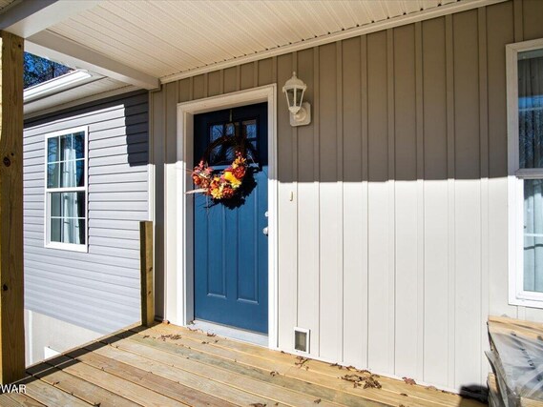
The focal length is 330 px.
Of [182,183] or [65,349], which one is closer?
[182,183]

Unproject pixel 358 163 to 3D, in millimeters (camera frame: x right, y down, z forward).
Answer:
(635, -294, 2439)

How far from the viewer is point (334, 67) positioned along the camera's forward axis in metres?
2.53

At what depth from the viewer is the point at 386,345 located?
2334 mm

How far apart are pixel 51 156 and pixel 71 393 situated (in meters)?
3.55

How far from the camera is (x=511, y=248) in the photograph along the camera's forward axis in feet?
6.63

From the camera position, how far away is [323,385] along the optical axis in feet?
7.23

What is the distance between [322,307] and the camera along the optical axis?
8.39 ft

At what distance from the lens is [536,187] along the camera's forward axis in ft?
6.56

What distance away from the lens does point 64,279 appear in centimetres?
437

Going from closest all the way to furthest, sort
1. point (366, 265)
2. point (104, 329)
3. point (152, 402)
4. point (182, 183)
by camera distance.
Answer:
point (152, 402)
point (366, 265)
point (182, 183)
point (104, 329)

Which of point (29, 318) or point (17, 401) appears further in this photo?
point (29, 318)

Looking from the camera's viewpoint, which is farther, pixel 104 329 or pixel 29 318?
pixel 29 318

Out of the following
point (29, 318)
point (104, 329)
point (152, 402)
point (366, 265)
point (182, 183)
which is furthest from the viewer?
point (29, 318)

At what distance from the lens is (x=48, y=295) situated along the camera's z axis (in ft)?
15.1

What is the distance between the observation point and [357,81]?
2.44 meters

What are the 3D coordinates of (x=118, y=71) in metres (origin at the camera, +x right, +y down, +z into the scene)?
(-1.42, -1.22, 3.00)

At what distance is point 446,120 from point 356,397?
1.86m

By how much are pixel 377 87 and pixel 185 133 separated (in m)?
1.83

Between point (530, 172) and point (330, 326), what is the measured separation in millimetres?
1631

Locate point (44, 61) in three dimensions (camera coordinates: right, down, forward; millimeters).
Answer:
(-6968, -4362, 9843)

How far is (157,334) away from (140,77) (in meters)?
2.50

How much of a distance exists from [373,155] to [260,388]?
5.81 feet
